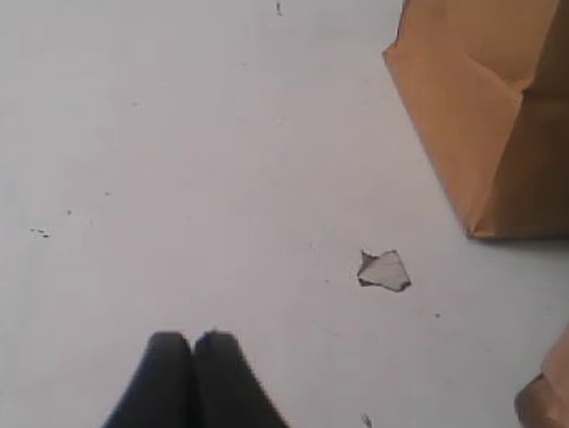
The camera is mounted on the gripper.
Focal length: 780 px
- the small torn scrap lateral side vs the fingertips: Right
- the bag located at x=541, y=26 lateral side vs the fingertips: Right
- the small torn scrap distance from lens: 0.31 meters
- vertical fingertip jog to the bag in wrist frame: Up by 0.03 meters
